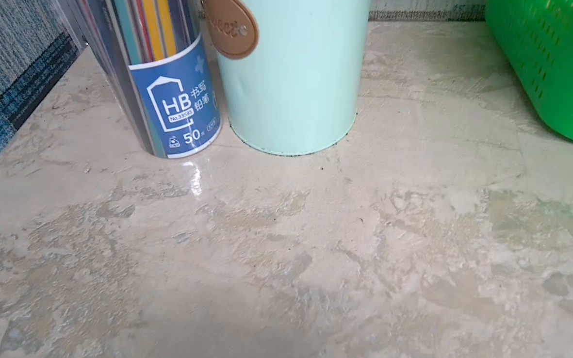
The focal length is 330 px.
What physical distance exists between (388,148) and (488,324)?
0.417ft

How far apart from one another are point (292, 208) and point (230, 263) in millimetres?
51

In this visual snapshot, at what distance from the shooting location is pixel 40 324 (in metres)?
0.177

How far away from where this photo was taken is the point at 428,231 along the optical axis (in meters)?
0.195

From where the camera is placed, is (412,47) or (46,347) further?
(412,47)

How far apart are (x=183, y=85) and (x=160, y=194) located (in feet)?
0.231

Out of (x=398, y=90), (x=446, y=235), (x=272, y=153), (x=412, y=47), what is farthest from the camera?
(x=412, y=47)

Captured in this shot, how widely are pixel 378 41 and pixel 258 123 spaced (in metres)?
0.183

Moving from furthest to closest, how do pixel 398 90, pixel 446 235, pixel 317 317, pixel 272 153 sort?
1. pixel 398 90
2. pixel 272 153
3. pixel 446 235
4. pixel 317 317

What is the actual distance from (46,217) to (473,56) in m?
0.375

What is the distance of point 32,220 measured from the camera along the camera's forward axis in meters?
0.223

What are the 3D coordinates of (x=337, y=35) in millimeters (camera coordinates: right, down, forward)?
(29, -75, 187)

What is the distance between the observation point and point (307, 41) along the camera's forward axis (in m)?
0.183

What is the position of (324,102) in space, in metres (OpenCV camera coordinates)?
(0.025, -0.046, 0.215)

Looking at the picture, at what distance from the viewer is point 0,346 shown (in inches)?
6.72

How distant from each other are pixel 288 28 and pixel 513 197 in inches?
6.78

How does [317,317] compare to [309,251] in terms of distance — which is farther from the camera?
[309,251]

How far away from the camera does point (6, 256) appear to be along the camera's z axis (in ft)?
0.677

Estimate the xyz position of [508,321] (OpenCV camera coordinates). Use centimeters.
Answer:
(11.4, 6.8, 15.7)

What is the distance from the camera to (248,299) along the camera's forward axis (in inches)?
6.93

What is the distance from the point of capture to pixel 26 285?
0.631ft

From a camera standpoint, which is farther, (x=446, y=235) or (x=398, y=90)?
(x=398, y=90)

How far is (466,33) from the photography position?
0.335m
